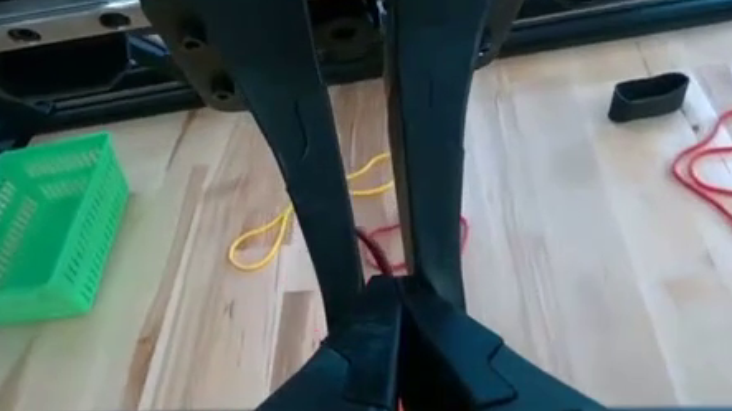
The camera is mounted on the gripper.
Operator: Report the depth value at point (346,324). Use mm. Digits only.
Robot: 79
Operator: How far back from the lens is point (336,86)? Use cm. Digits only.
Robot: 50.4
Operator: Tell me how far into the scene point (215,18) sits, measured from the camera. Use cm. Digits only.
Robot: 9.4
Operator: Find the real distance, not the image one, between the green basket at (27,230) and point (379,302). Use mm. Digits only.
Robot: 473
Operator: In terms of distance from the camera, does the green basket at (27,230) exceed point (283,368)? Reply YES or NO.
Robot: YES
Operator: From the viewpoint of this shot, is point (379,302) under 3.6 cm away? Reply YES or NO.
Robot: NO
